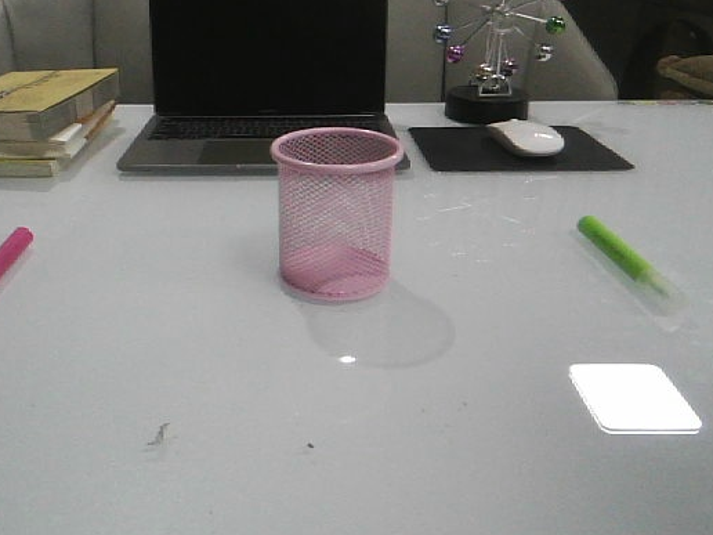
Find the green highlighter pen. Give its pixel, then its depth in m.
(593, 230), 0.535 m
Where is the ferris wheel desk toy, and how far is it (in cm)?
(489, 100), 86.8 cm
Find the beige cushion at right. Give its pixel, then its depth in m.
(681, 78), 1.643 m
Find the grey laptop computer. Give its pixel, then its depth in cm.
(253, 47), 86.9 cm
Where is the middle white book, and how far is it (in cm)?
(67, 143), 70.5 cm
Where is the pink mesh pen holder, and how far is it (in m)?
(336, 184), 0.427 m
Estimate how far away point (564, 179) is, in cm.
69.3
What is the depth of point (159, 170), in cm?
69.8
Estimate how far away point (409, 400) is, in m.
0.373
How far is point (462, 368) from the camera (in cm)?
39.8
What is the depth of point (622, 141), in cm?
80.6
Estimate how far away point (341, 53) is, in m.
0.869
